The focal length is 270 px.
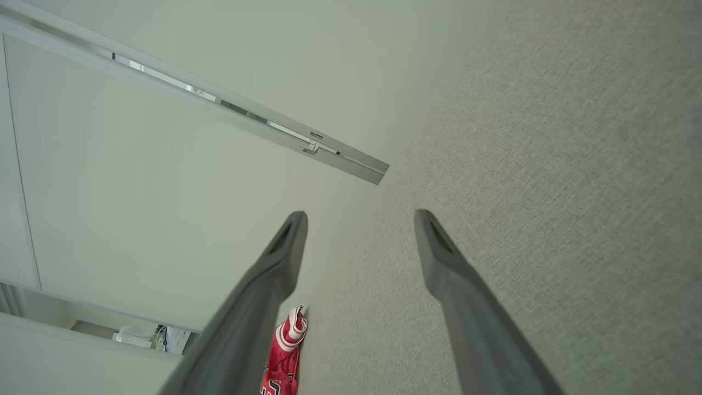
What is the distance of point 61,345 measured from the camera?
81.5 cm

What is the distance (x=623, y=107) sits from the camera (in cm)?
15.3

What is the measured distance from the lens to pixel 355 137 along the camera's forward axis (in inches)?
29.54

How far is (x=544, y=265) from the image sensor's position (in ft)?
0.541

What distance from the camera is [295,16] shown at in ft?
1.964

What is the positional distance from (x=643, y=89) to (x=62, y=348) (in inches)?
54.82

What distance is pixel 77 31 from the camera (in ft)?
1.896

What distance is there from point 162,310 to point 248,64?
41.16 inches

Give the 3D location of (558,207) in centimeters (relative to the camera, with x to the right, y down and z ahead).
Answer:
(13.1, 0.7, 16.9)

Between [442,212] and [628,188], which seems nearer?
[628,188]

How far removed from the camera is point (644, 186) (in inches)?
5.20

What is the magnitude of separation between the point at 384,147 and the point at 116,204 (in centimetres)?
85.1

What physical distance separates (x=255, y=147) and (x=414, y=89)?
453mm

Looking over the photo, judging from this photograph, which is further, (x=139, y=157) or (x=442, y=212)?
(x=139, y=157)

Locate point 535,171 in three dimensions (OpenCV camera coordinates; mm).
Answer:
(132, -17, 192)

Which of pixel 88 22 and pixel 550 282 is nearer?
pixel 550 282

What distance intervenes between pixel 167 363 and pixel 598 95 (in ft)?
4.040

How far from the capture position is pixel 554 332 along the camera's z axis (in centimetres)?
14.8

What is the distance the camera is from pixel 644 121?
0.462 feet

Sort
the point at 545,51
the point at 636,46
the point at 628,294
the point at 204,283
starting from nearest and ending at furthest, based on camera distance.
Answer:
the point at 628,294 < the point at 636,46 < the point at 545,51 < the point at 204,283

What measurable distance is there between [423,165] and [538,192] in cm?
16.8

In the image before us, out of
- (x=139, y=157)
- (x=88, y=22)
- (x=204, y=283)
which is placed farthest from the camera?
(x=204, y=283)

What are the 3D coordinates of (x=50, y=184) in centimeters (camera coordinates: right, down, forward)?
(-92.5, -3.8, 78.7)
